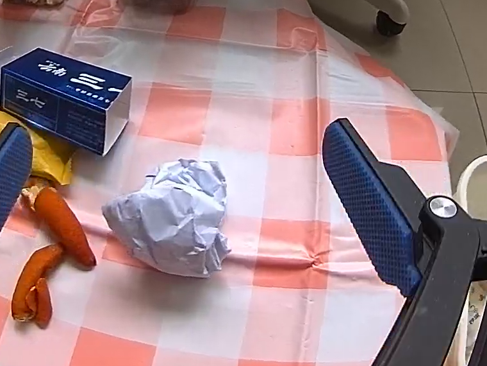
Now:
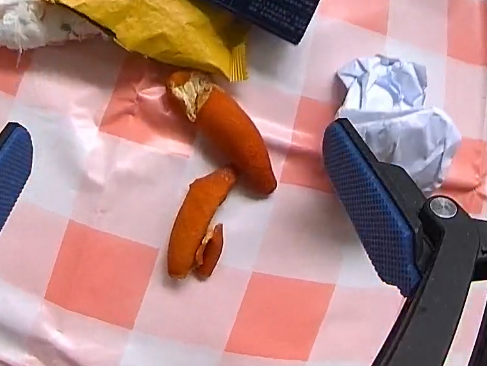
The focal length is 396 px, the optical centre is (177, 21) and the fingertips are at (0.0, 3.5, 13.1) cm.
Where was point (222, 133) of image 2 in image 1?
[50, 219]
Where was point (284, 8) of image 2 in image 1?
[86, 129]
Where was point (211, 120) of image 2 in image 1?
[43, 210]
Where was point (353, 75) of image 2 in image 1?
[152, 175]
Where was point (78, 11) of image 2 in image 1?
out of view
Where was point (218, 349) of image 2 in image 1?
out of view
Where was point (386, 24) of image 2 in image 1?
[201, 136]
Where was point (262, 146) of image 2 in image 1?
[79, 230]
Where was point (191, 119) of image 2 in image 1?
[33, 210]
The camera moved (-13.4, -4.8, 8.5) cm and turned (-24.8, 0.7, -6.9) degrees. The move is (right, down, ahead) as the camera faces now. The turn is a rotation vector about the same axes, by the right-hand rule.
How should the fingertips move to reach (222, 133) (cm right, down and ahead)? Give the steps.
Match in image 1: (50, 219)
Lens distortion: too large to triangulate
Estimated depth ≈ 20.6 cm
Right of the camera ≈ 2.4 cm
Down from the camera ≈ 6.0 cm
From the fingertips = (right, down, depth) - fingertips = (2.4, 6.0, 20.6) - (0.0, 3.5, 13.1) = (2.4, 2.5, 7.5) cm
Between the fingers? no
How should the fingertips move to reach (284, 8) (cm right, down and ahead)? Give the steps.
Match in image 1: (86, 129)
Lens distortion: small
Corrected for the turn = (86, 129) rotated by (24.8, -0.7, 6.9) degrees = (81, -57)
Shift in x = 81 - 284 = -203 px
Pixels from centre = 81 - 177 = -96 px
Depth = (focal length * move right - pixels from centre * move ahead) / shift = (396 * (-13.4) - (-96) * 8.5) / (-203) = (-5306.4 - (-816)) / (-203) = -4490.4 / (-203) = 22.1 cm
Right of the camera = (x - centre x) * depth / focal length = (284 - 177) * 22.1 / 396 = 6.0 cm
Down from the camera = (y - centre y) * depth / focal length = (8 - 21) * 22.1 / 396 = -0.7 cm
From the fingertips = (right, down, depth) - fingertips = (6.0, -0.7, 22.1) - (0.0, 3.5, 13.1) = (6.0, -4.2, 9.0) cm
Between the fingers? no
